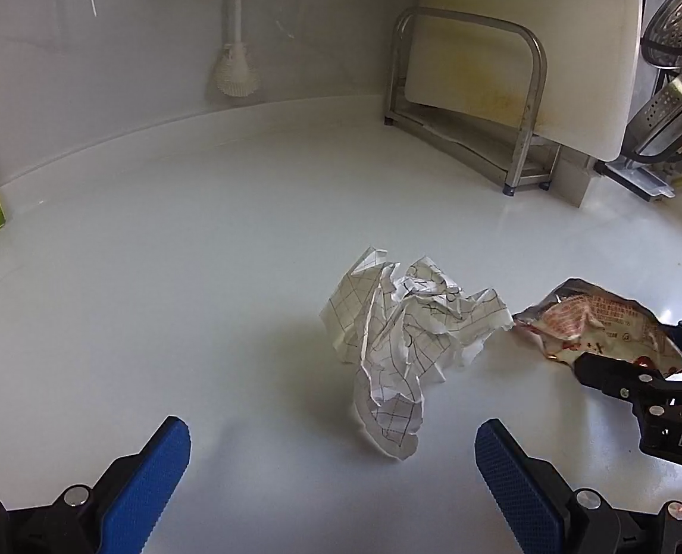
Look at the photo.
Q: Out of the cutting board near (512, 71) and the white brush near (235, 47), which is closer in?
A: The cutting board
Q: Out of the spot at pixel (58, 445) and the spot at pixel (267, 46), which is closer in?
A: The spot at pixel (58, 445)
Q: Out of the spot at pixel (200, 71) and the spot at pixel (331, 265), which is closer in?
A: The spot at pixel (331, 265)
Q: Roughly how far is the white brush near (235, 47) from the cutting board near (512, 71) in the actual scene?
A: 27.9 centimeters
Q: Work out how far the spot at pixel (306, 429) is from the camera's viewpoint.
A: 14.4 centimeters
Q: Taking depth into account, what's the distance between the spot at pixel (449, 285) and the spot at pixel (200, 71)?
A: 35.2 centimeters
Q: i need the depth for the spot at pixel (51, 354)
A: 15.9 centimeters
